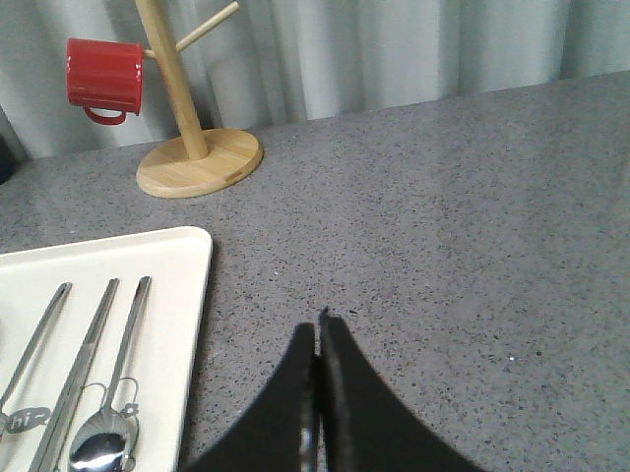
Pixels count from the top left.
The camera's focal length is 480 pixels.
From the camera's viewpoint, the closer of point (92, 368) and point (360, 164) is point (92, 368).
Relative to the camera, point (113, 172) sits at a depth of 601 mm.
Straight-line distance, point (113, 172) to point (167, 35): 193 mm.
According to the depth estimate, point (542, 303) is 345 mm from the camera.
